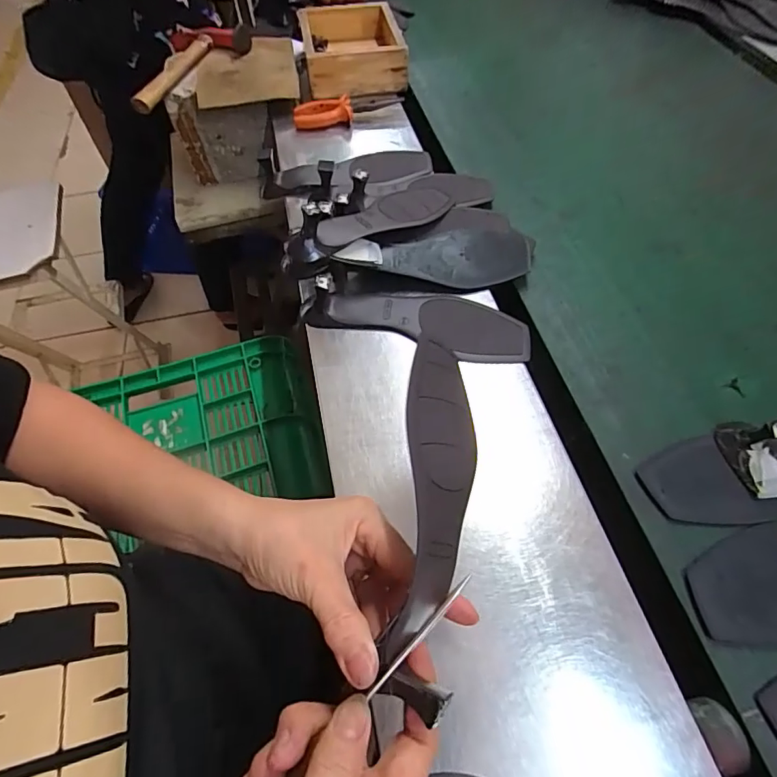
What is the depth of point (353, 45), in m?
0.736
